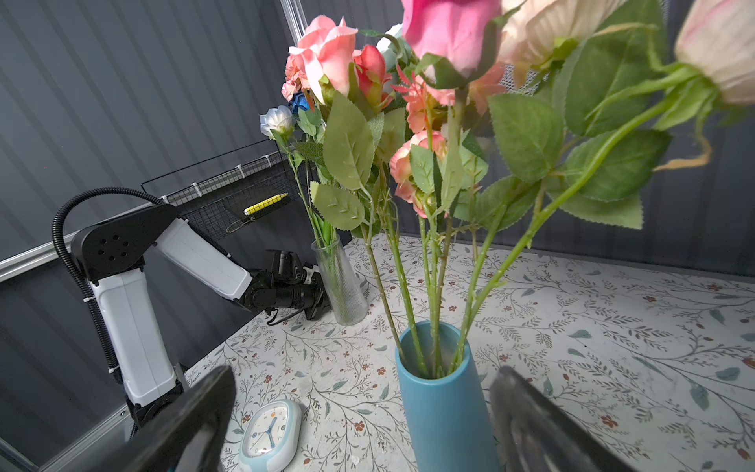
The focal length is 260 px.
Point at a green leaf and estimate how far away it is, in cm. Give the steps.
Location: (528, 126)
Opposite edges: (522, 95), (538, 180)
Size in pixels = √((538 − 522)² + (180 − 95)²) = 86 px
Actual size ≈ 4.4 cm
Distance = focal length × actual size / size in pixels = 260 × 4.4 / 86 = 13.3 cm
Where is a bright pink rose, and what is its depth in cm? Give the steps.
Location: (444, 25)
Opposite edges: (404, 38), (483, 38)
Size in pixels = 483 − 404 = 79 px
Actual size ≈ 3.8 cm
Distance = focal length × actual size / size in pixels = 260 × 3.8 / 79 = 12.5 cm
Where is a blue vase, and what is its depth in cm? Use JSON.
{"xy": [444, 404], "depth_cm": 22.8}
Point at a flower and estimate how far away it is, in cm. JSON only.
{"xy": [323, 51], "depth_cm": 19.6}
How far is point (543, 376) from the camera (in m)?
0.41
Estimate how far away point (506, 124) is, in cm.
13.5
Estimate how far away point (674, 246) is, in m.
0.50
